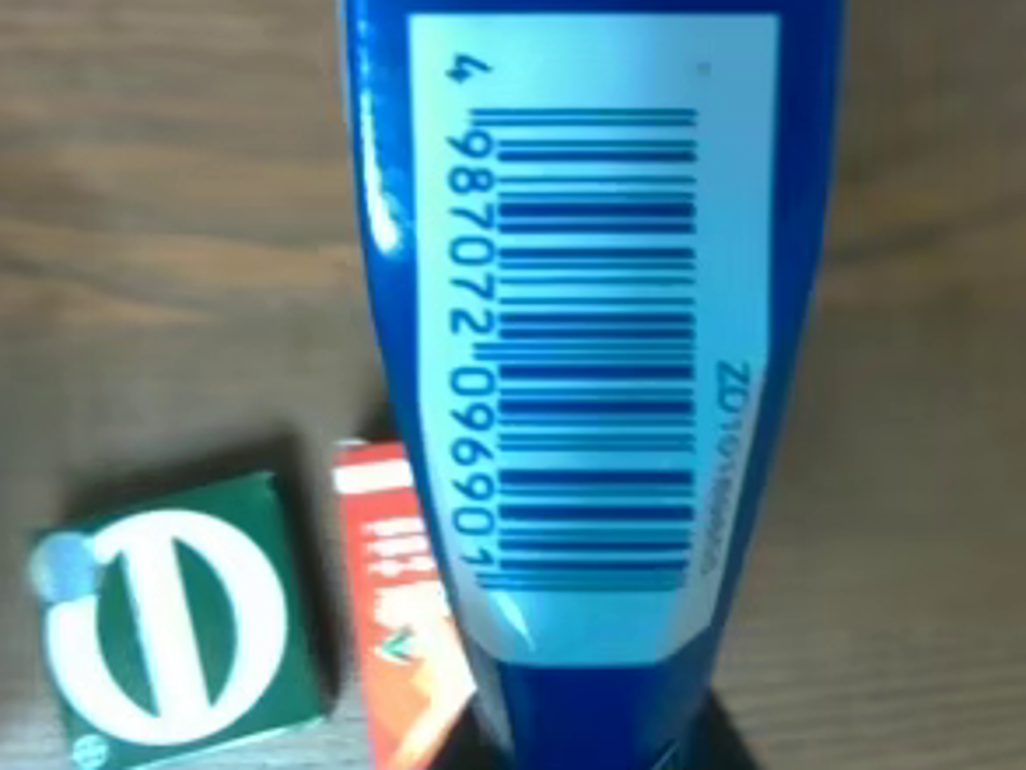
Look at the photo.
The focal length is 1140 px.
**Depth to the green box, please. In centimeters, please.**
27.7 cm.

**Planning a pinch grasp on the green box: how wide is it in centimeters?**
6.1 cm.

